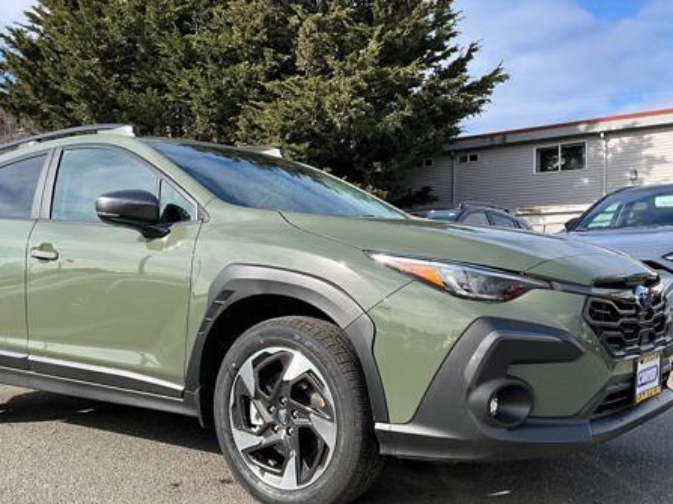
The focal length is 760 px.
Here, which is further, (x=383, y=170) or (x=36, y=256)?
(x=383, y=170)

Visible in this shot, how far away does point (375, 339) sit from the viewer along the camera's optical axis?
2.80 metres

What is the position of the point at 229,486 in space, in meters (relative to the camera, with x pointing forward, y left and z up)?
(3.35, 0.48, -1.05)

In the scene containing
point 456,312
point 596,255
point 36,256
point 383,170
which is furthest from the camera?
point 383,170

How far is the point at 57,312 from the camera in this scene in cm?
374

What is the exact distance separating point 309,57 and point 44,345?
63.3ft

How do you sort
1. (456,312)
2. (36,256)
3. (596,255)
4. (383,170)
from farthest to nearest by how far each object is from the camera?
1. (383,170)
2. (36,256)
3. (596,255)
4. (456,312)

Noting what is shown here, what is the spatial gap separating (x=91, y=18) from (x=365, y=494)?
80.5ft

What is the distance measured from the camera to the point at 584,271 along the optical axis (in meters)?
2.97

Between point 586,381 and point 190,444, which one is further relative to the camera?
point 190,444

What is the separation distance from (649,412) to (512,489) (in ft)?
2.26

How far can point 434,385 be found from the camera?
2.71 metres

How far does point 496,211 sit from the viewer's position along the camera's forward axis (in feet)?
36.7

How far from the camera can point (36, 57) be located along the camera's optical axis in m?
27.2

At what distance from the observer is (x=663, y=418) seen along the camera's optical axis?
475 cm

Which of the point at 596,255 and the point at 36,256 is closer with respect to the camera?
the point at 596,255

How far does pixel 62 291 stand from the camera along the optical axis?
147 inches

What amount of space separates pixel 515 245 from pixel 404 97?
20257 mm

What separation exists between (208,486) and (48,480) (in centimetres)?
76

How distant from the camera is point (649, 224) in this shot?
276 inches

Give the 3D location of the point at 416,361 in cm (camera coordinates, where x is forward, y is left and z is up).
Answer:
(274, -28, -39)

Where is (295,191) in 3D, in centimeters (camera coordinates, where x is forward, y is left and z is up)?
(389, 21, 31)

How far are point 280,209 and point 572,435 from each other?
61.5 inches
